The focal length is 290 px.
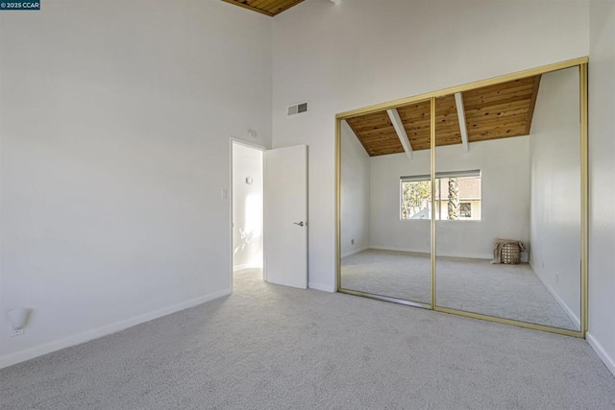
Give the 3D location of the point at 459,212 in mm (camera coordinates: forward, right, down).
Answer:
(3316, 1770, 89)

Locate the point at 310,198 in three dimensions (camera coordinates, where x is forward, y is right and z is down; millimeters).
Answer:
(4117, 49, -97)

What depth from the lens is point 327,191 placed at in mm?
3971

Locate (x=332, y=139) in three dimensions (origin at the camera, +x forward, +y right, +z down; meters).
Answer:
(3.93, 0.35, -0.90)

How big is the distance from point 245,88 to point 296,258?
255 centimetres

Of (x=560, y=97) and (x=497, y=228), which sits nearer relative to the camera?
(x=560, y=97)

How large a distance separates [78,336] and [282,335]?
69.8 inches

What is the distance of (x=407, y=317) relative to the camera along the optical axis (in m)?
2.99

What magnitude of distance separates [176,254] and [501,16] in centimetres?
419

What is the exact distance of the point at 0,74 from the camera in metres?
2.12

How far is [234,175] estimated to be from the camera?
17.3 feet

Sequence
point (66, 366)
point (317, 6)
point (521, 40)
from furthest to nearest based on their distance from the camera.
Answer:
point (317, 6) → point (521, 40) → point (66, 366)

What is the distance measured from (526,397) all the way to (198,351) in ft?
7.50

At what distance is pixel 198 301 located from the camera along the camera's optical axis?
3451 millimetres

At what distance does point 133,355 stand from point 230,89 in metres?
3.21

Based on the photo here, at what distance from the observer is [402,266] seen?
366 cm

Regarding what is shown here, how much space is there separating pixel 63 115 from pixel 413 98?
11.4 feet

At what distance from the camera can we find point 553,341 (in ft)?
7.98

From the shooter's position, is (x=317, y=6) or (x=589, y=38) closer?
(x=589, y=38)

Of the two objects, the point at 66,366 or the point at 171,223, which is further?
the point at 171,223

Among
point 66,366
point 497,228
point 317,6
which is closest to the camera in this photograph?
point 66,366

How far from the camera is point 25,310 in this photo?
7.22ft

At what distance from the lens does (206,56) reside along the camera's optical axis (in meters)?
3.59
